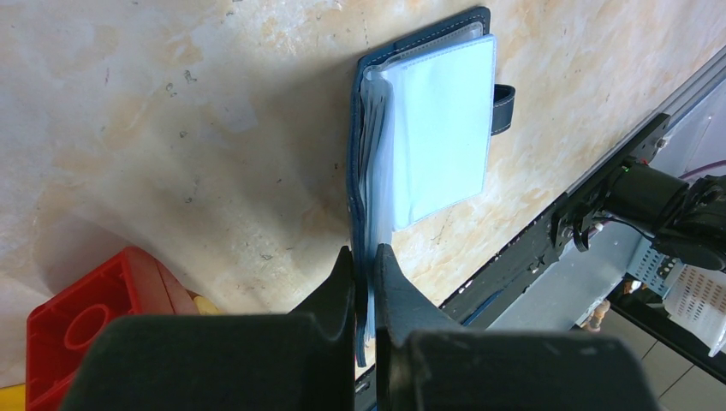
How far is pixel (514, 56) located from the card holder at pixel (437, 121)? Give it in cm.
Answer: 7.7 centimetres.
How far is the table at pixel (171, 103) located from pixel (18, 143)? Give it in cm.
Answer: 4.0 centimetres.
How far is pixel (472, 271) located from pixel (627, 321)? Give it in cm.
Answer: 488.5 centimetres.
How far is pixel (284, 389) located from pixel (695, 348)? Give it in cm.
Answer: 524.9 centimetres.
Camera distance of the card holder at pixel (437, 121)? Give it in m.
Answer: 0.174 metres.
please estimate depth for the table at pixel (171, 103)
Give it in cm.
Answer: 11.7 centimetres.
